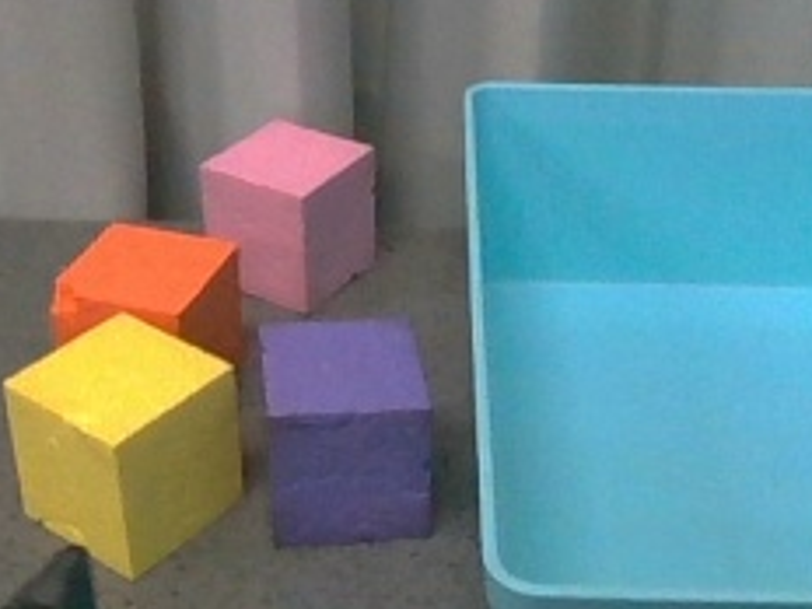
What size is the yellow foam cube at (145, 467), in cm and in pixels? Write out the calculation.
True span ≈ 8.3 cm
Opposite edges: (71, 344), (188, 539)
Span in pixels = √((188 − 71)² + (539 − 344)²) = 227 px
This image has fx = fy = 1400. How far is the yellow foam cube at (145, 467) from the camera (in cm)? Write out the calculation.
Depth = focal length × true span / span in pixels = 1400 × 8.3 / 227 = 51.2 cm
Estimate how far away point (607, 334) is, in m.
0.63
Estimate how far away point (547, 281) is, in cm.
67.1
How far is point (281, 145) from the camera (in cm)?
67.8
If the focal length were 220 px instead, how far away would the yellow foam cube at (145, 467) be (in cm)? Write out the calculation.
Depth = focal length × true span / span in pixels = 220 × 8.3 / 227 = 8.0 cm
